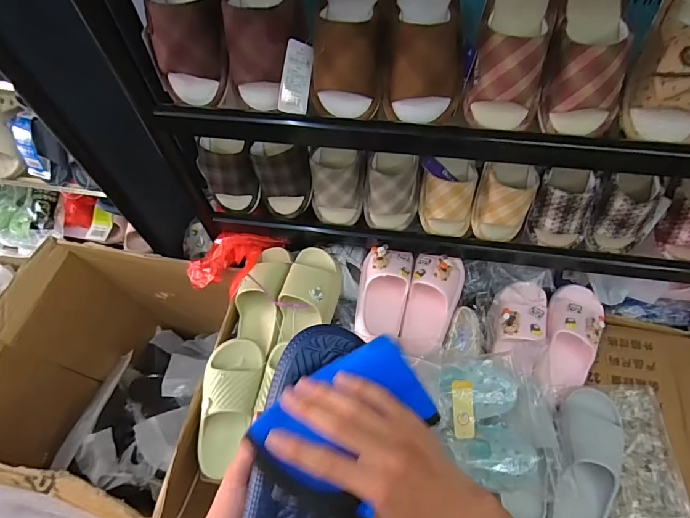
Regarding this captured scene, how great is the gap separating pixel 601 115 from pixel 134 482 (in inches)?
47.89

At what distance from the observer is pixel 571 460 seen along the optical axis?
665 mm

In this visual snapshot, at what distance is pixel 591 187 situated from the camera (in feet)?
2.294

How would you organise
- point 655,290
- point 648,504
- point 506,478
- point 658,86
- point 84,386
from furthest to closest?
point 84,386, point 655,290, point 648,504, point 506,478, point 658,86

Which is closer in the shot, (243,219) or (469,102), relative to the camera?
(469,102)

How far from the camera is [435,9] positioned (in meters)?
0.526

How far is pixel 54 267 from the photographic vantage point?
95.2cm

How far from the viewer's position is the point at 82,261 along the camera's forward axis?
1040 millimetres

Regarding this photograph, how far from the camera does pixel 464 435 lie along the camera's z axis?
647 mm

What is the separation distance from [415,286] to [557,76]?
0.406 metres

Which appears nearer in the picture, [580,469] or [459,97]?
[459,97]

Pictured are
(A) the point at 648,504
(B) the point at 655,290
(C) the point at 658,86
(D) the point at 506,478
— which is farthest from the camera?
(B) the point at 655,290

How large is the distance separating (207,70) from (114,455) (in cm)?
92.6

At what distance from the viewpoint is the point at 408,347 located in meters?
0.730

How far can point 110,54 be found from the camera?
20.37 inches

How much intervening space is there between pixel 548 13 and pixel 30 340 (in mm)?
1161

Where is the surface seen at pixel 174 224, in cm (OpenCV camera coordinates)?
(-44.8, -9.1, 106.7)

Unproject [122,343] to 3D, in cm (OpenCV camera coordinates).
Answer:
(-66.9, 25.4, 122.3)

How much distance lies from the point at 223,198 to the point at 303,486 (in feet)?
2.065

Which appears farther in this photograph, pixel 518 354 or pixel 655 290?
pixel 655 290

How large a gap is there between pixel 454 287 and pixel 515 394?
0.688ft

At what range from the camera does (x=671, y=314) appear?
89.4 centimetres

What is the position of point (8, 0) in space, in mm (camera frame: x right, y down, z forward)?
(-487, -373, 590)
